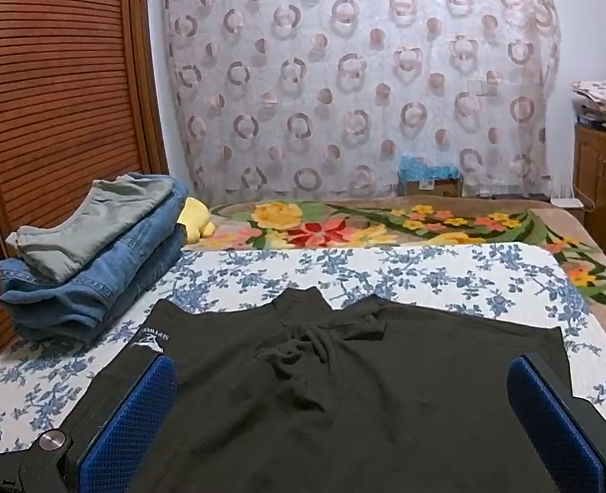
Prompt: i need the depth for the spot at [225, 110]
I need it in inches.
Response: 85.2 inches

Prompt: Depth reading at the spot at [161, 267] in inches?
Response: 20.6 inches

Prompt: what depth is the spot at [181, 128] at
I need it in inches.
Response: 89.1 inches

